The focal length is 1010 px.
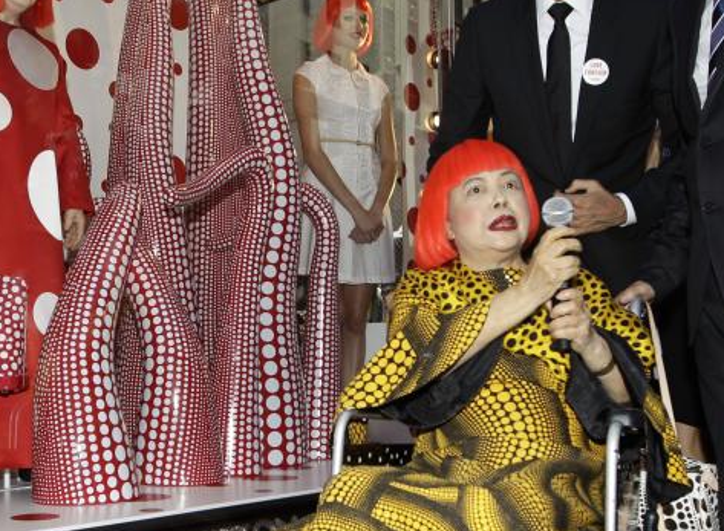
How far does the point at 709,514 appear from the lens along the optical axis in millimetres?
2141

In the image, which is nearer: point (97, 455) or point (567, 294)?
point (567, 294)

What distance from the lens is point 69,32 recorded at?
380 cm

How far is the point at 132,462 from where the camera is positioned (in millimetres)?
2715

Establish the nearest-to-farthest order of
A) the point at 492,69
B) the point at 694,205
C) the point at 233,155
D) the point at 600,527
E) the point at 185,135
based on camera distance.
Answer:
the point at 600,527, the point at 694,205, the point at 492,69, the point at 233,155, the point at 185,135

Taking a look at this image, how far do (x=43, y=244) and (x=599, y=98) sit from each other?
1.61m

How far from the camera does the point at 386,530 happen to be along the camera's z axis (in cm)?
163

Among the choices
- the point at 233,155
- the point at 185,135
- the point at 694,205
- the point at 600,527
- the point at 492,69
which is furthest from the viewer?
the point at 185,135

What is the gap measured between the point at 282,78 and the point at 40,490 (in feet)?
6.91

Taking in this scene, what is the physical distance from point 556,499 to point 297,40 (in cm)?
283

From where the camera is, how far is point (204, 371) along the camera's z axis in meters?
3.05

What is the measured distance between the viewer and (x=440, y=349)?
1.91 meters

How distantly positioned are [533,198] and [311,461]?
1733 mm

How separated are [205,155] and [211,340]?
2.24ft

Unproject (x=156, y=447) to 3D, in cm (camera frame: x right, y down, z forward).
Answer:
(-61, 54, 294)

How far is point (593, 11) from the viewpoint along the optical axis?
2.67m

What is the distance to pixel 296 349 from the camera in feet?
11.3

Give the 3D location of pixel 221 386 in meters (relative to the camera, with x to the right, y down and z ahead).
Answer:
(-0.46, 0.40, 3.28)

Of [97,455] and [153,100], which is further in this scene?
[153,100]

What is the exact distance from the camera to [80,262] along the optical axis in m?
2.75

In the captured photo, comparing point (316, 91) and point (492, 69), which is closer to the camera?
point (492, 69)

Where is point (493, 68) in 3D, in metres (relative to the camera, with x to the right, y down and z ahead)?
(0.33, -0.50, 2.71)

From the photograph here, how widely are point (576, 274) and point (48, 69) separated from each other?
1886 millimetres
